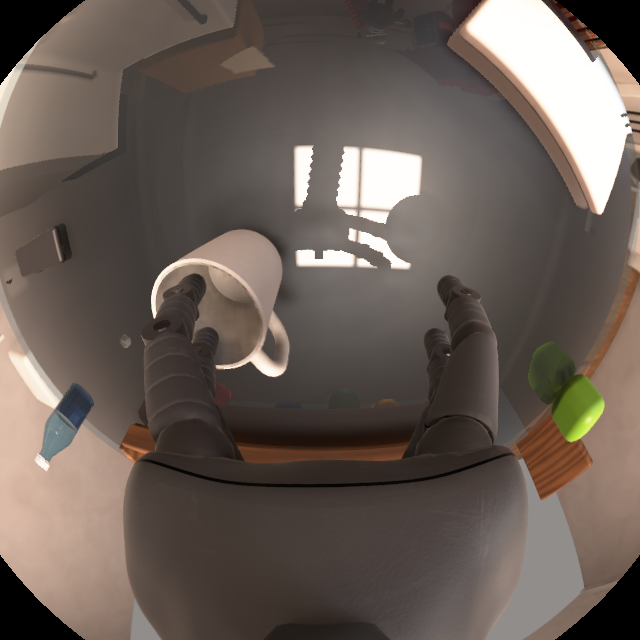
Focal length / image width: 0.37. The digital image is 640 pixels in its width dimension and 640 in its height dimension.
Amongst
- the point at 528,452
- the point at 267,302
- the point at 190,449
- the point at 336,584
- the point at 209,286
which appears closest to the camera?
the point at 336,584

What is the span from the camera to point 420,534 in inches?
0.80

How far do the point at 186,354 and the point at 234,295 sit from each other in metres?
0.14

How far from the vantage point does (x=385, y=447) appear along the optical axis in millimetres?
325

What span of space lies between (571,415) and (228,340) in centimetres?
60.9

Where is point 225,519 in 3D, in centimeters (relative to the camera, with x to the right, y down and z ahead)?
(-1.3, 2.7, 2.3)

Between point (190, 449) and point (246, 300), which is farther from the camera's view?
point (246, 300)

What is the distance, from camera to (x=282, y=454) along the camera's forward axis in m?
0.32

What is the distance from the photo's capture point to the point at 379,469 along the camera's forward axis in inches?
1.32

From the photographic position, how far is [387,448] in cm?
32.3

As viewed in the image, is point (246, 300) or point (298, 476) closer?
point (298, 476)

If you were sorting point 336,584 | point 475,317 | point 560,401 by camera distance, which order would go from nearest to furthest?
point 336,584
point 475,317
point 560,401

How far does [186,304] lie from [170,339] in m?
0.03

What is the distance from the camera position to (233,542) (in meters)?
0.02

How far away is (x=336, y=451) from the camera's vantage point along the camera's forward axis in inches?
12.70

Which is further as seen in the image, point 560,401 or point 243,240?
point 560,401

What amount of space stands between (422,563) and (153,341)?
0.284 ft

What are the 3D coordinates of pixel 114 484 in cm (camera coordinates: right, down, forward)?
(-214.4, 171.6, 139.7)

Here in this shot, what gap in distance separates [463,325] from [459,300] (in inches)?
0.87

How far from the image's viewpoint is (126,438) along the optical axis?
29.3 centimetres

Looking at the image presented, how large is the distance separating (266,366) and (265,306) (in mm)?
48

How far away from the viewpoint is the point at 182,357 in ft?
0.20

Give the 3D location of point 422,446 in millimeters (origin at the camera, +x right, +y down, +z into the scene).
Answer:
(23, 28, 44)
